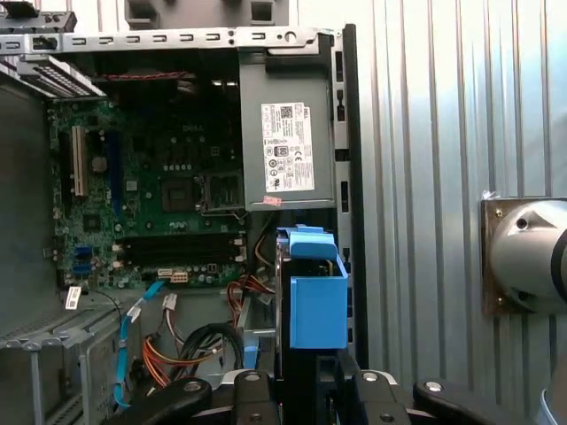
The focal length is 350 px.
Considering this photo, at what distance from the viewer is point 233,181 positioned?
1.422 feet

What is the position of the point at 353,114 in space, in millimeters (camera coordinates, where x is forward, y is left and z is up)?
(299, -60, 88)

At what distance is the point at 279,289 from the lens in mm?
128

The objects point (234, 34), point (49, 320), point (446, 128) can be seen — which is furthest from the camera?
point (446, 128)

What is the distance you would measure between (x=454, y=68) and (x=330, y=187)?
307mm

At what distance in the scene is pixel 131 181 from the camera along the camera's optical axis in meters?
0.444

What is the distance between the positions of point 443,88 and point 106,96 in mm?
444

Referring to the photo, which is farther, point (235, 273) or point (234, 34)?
point (235, 273)

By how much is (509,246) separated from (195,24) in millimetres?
499

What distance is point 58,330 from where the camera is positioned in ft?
1.108

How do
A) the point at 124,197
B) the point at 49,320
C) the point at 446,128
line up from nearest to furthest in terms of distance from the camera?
the point at 49,320
the point at 124,197
the point at 446,128

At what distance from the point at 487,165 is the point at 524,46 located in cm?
17.2

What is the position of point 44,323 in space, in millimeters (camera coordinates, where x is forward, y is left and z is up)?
(371, 256, -114)

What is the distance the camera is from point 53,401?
421 millimetres

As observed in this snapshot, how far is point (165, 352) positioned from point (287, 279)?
15.50 inches

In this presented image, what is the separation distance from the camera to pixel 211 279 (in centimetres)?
44.4

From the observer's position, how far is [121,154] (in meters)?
0.442

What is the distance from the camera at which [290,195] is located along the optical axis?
310mm

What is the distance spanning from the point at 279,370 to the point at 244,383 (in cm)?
2.2

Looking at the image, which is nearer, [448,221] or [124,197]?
[124,197]

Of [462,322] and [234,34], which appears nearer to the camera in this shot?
[234,34]

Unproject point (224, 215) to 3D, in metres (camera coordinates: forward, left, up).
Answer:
(0.447, 0.075, 0.002)

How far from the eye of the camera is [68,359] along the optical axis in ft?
1.502
